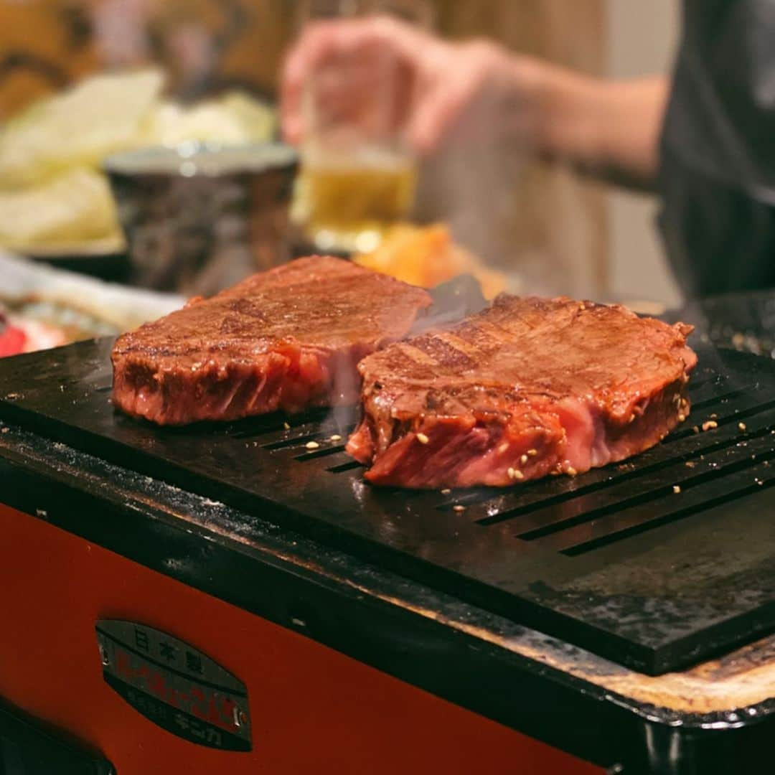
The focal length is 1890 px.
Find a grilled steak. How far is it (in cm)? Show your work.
Location: (521, 395)
Endpoints: (350, 438), (694, 360)
Size in pixels = √((694 - 350)² + (438 - 360)²) = 353 px
True size ≈ 11.0 cm
Distance = focal length · true size / size in pixels = 1890 · 11.0 / 353 = 58.9 cm
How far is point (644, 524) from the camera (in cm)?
56.4
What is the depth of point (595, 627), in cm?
53.2
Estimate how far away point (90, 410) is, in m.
0.630
